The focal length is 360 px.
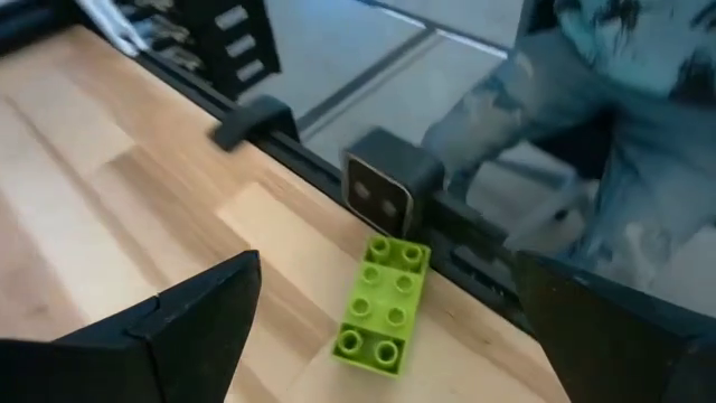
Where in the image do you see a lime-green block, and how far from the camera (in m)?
[382, 301], 0.163 m

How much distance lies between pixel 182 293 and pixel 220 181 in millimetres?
179

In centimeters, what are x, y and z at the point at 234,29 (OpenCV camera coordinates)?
(-17.9, -24.9, 51.2)

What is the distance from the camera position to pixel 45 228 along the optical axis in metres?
0.230

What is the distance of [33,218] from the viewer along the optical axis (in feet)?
0.774

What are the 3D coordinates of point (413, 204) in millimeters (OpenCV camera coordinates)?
(24, 0, 164)

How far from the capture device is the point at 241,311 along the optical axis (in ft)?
0.301

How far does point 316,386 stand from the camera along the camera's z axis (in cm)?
16.5

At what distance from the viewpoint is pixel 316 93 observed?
58.24 inches

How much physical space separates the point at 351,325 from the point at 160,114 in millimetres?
239

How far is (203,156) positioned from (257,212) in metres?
0.070

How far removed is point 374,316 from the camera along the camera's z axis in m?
0.159

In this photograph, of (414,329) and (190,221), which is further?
(190,221)

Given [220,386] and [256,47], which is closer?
[220,386]

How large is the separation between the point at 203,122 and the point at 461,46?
5.217ft

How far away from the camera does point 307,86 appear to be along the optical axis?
1508 mm

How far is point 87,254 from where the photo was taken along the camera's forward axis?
8.51 inches

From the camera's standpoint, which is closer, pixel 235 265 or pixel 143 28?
pixel 235 265
